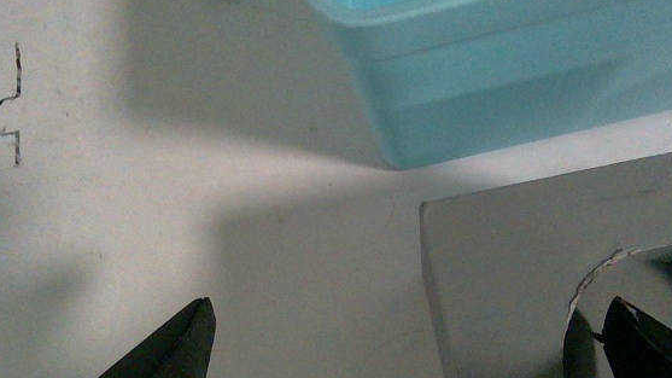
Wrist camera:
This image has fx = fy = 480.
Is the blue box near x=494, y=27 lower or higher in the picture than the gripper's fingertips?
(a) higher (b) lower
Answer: (a)
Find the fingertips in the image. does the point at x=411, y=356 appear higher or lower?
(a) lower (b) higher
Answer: (a)
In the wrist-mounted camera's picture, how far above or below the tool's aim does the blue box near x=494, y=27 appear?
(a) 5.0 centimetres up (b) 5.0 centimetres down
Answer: (a)
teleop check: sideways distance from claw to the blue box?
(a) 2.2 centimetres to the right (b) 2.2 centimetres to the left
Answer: (a)
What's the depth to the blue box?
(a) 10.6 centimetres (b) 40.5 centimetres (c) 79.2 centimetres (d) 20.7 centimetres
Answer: (a)
